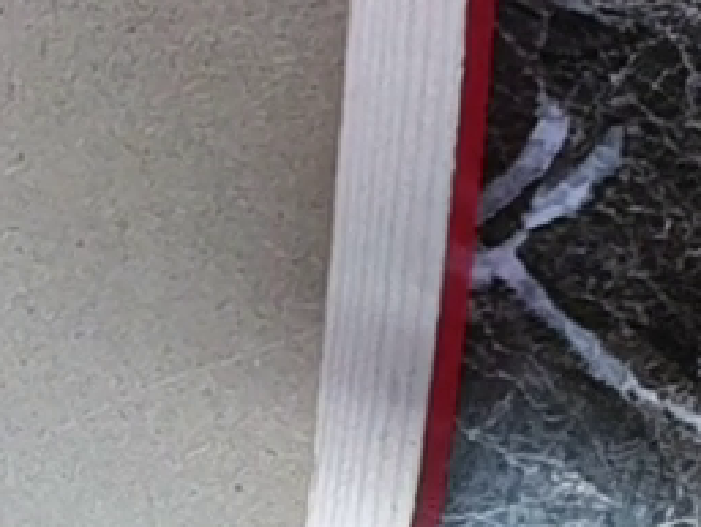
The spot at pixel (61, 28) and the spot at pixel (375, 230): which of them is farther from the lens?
The spot at pixel (61, 28).
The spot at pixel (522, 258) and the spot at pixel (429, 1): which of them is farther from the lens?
The spot at pixel (522, 258).
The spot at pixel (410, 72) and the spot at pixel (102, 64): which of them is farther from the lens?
The spot at pixel (102, 64).
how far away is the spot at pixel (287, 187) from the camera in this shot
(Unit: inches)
About 5.3 inches.
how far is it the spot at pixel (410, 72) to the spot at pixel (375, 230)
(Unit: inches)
About 0.8 inches.
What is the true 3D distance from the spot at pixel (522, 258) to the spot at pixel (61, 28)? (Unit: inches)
About 3.2 inches.
